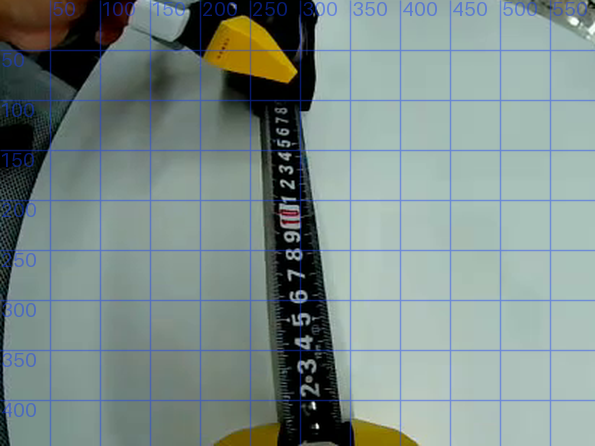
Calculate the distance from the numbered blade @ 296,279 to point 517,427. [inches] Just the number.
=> 5.6
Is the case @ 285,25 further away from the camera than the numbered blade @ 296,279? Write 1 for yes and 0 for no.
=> 1
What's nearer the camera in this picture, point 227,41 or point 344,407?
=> point 344,407
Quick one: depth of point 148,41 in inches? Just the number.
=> 11.1
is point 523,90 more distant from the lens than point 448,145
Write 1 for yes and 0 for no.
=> 1
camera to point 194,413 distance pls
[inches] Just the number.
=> 4.7
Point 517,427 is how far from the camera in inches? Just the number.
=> 4.0
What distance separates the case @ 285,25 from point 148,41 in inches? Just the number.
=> 9.2
